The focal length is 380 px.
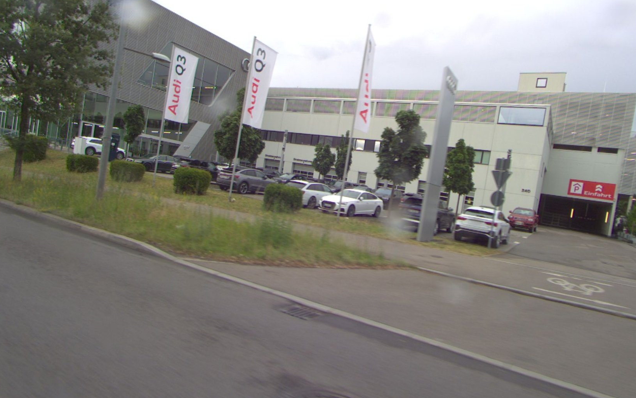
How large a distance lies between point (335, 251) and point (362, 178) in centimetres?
4263

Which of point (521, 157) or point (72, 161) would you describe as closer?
point (72, 161)

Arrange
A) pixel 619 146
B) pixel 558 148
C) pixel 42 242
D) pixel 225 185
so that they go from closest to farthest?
pixel 42 242, pixel 225 185, pixel 619 146, pixel 558 148

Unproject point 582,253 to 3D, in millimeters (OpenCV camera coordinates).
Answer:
(13475, 2654, 19045)

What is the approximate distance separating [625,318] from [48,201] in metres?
13.7

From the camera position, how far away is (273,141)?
5874cm

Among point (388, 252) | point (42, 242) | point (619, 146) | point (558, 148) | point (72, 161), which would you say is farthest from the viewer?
point (558, 148)

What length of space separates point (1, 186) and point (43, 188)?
1.85 meters

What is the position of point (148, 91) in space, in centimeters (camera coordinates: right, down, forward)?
(-2161, -1318, 4991)

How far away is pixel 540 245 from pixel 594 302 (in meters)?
15.4

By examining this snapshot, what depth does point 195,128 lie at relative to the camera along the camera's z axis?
5656 cm

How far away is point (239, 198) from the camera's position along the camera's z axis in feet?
70.6

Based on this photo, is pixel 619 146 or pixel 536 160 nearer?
pixel 536 160

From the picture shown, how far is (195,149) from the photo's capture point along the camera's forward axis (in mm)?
57205

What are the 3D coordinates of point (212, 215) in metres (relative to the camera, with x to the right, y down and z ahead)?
(-2.47, 0.36, 9.08)

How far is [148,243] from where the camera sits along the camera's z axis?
314 inches

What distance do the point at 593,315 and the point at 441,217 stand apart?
11.6 m

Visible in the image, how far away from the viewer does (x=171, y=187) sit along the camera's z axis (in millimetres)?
22761

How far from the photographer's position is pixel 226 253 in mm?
7742

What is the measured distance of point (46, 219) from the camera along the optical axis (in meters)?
9.87

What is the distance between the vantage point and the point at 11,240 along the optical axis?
23.5 feet

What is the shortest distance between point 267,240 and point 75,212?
5582 millimetres

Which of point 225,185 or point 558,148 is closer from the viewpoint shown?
point 225,185
